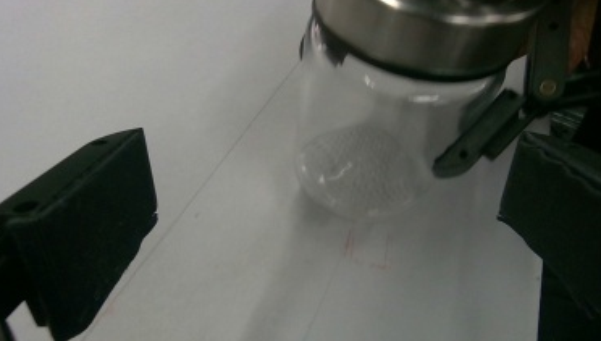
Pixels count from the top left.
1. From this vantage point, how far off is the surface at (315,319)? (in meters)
~0.175 m
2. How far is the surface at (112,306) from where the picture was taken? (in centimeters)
~17.0 cm
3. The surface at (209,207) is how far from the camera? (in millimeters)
~205 mm
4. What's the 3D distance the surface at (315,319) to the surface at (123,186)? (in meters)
~0.131 m
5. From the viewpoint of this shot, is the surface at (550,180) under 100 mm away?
yes
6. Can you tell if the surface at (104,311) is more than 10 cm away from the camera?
yes
